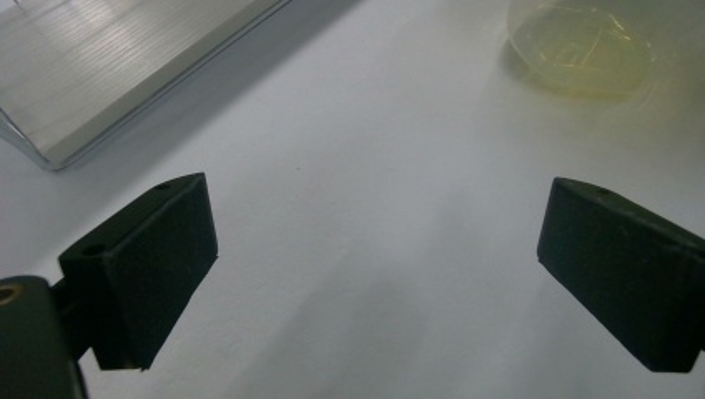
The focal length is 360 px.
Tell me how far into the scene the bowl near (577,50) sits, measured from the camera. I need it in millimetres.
~192 millimetres
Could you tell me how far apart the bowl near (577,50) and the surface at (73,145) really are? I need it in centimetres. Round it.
~27 centimetres
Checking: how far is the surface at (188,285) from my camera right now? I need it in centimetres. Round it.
~8 centimetres
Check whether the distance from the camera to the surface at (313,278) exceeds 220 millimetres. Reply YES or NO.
NO
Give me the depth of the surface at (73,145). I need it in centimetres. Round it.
~18 centimetres
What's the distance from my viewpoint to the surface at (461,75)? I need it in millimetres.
~191 millimetres
